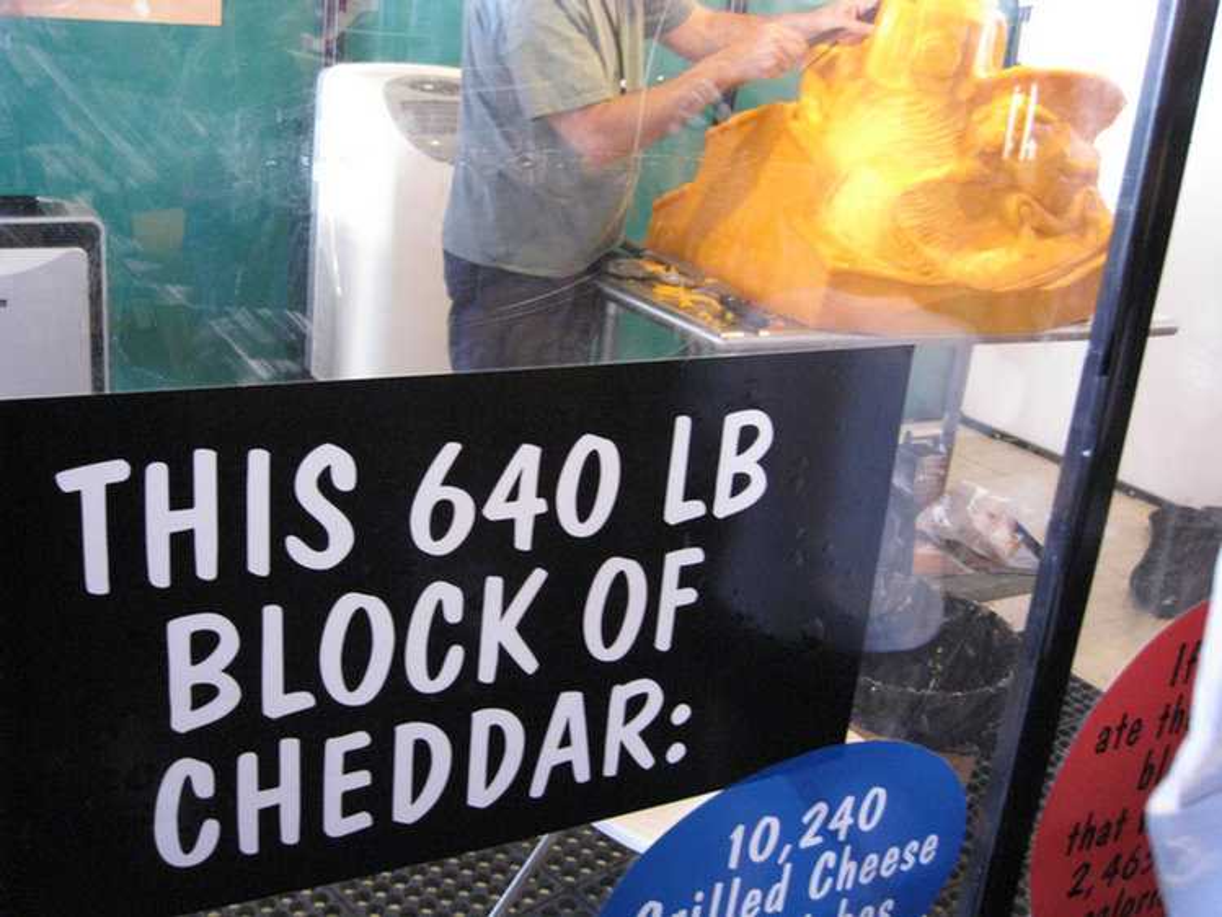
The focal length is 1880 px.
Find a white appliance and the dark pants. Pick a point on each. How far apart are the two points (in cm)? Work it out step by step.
White appliance: at (380, 221), depth ≈ 436.7 cm
Dark pants: at (519, 317), depth ≈ 454.2 cm
Offset across the image ≈ 37.9 cm
Depth offset = 454.2 − 436.7 = 17.5 cm
Straight-line distance = √(offset across the image² + depth offset²) = √(37.9² + 17.5²) = 41.7 cm
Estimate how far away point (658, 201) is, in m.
4.79
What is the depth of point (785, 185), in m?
5.15
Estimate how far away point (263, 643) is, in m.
4.15
